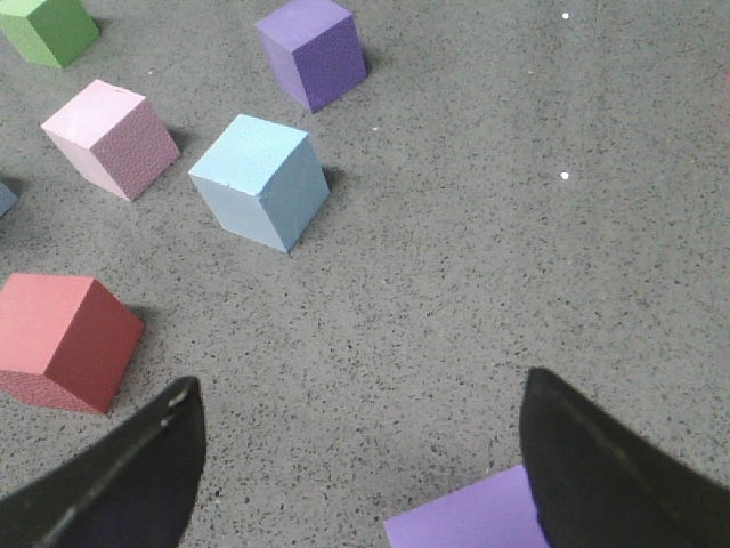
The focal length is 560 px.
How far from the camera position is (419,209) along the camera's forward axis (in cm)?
39.2

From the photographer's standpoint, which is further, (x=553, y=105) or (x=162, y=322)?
(x=553, y=105)

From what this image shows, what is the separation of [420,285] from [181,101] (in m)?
0.303

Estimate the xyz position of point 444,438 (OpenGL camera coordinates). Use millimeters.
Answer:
(44, -95, -300)

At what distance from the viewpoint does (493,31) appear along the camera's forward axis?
489mm

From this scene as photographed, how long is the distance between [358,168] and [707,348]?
9.93 inches

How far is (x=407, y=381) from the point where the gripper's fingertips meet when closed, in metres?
0.210

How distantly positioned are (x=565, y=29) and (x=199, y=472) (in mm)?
477

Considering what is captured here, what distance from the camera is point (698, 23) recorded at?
44.5 cm

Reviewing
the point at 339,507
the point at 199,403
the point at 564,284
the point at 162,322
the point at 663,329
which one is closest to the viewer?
the point at 199,403

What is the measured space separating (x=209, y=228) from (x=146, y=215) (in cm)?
5.9

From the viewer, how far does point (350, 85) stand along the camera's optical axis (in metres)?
0.477

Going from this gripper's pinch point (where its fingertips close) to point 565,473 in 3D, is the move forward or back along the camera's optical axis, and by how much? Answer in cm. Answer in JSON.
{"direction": "back", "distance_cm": 2.2}

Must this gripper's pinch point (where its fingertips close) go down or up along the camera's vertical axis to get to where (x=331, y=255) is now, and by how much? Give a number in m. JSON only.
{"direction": "up", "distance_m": 0.036}

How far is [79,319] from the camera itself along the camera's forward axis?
32.1 centimetres

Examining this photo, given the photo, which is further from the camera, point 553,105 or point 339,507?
point 553,105

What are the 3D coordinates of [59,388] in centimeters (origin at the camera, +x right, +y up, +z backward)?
(-16.8, -7.1, -31.5)

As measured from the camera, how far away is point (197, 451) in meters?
0.107

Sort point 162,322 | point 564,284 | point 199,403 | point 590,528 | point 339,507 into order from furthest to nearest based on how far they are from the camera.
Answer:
1. point 162,322
2. point 564,284
3. point 339,507
4. point 199,403
5. point 590,528

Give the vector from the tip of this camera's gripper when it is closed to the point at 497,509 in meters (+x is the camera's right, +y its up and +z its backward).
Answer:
(0.050, -0.065, -0.104)

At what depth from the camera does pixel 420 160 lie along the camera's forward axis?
418 mm

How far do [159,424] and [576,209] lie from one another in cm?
33.1

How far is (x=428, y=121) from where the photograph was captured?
17.34 inches

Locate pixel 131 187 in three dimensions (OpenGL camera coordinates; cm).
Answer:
(-18.1, 5.7, -44.4)

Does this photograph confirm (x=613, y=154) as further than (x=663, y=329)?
Yes

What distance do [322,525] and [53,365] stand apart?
166 mm

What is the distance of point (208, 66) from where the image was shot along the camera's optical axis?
538 mm
